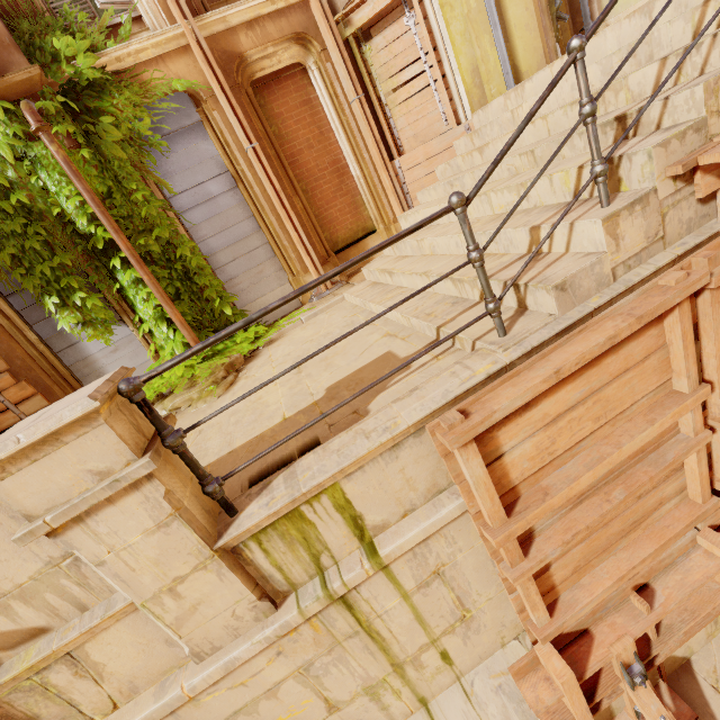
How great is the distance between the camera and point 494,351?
7.91ft

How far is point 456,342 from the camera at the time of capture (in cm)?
294

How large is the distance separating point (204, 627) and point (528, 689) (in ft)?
8.23

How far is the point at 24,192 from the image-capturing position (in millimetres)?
5195

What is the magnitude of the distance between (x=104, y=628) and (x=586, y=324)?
3.35 meters

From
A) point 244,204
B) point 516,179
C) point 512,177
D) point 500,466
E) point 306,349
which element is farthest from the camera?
point 244,204

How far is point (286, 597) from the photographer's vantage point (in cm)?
233

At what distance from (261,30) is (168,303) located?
4.82 meters

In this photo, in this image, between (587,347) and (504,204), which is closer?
(587,347)

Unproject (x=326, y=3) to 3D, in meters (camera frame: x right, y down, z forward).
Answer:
(-0.56, -6.02, 6.08)

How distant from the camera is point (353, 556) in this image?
7.77 feet

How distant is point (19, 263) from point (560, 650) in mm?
8022

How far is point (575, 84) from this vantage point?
3869 mm

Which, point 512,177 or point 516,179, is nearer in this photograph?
point 516,179

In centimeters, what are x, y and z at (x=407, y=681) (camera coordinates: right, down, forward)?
(38, 258, 290)

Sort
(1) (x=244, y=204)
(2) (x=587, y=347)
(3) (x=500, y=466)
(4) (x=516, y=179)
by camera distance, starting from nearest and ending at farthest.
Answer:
(2) (x=587, y=347), (3) (x=500, y=466), (4) (x=516, y=179), (1) (x=244, y=204)

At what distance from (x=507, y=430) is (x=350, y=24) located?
745 cm

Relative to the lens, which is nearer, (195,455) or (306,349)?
(195,455)

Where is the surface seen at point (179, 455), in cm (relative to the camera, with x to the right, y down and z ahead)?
(-99, 52, 197)

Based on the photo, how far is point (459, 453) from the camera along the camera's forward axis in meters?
2.11

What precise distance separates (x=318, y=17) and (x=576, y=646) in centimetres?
912

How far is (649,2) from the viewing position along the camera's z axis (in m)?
3.37

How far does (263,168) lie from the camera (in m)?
6.43
